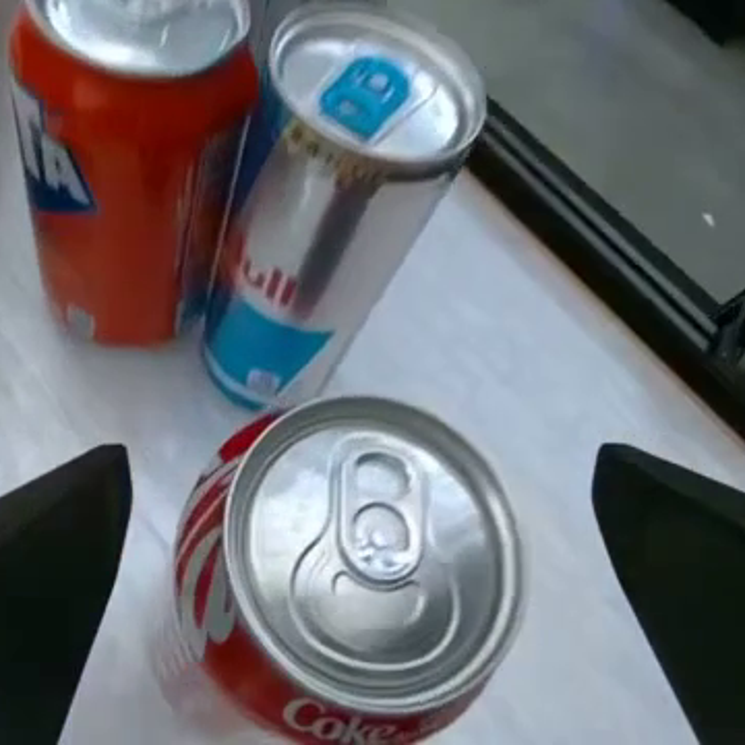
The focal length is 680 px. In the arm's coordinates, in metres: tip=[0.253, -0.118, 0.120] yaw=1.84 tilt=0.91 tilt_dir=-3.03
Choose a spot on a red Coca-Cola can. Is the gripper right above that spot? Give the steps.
Red Coca-Cola can: at (346, 570)
Going straight down, the gripper lands at: (352, 507)
Offset right in the image ≈ -0.001 m
Offset up in the image ≈ -0.010 m
Image right, in the arm's axes = (cos(yaw), sin(yaw)) = (cos(1.84), sin(1.84)) = (-0.266, 0.964)
Image up, in the arm's axes = (-sin(yaw), cos(yaw)) = (-0.964, -0.266)
Move = offset right * image right + offset up * image up = -0.001 * (-0.266, 0.964) + (-0.010) * (-0.964, -0.266) = (0.010, 0.002) m
Target = tip + move = (0.253, -0.118) + (0.010, 0.002) = (0.263, -0.116) m
Length of the move = sqrt(0.010^2 + 0.002^2) = 0.010 m
Lined up (within 0.02 m)? 0.010 < 0.02, so yes
